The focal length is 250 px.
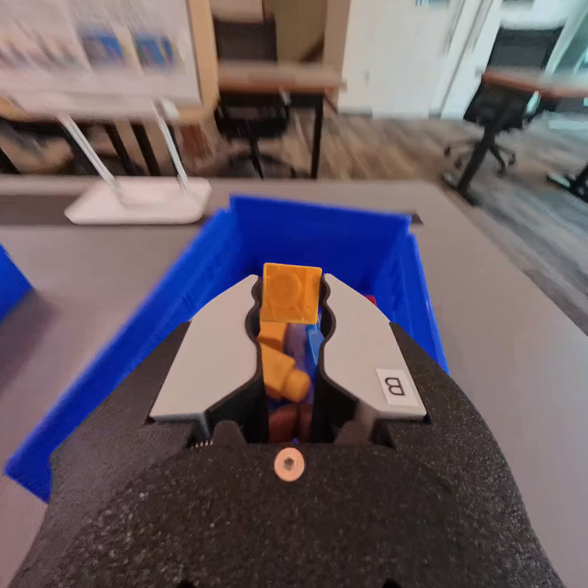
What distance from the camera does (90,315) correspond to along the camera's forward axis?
0.961 ft

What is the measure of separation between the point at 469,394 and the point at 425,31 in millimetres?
4969

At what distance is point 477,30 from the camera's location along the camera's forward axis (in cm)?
328.4

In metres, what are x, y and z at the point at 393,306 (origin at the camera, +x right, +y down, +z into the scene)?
(0.100, 0.013, 0.250)

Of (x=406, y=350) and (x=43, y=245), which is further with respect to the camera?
(x=43, y=245)

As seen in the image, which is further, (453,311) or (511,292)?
(511,292)

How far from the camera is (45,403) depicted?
8.84 inches

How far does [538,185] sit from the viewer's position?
2.26 m

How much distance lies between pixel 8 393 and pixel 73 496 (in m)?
0.29

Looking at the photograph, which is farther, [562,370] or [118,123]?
[118,123]

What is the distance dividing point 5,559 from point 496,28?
18.640 feet

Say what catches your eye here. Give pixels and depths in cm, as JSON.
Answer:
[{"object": "grey table", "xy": [509, 318], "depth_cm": 31.0}, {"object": "blue bin", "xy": [321, 235], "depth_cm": 30.6}]

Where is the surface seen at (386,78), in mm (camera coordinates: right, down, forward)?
(1355, -3157, 3621)

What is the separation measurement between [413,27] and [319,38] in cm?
162.1

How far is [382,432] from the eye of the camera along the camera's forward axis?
6.2 cm

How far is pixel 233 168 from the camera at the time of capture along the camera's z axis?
7.444 ft

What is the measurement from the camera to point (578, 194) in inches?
83.80

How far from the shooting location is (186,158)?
2.48 metres
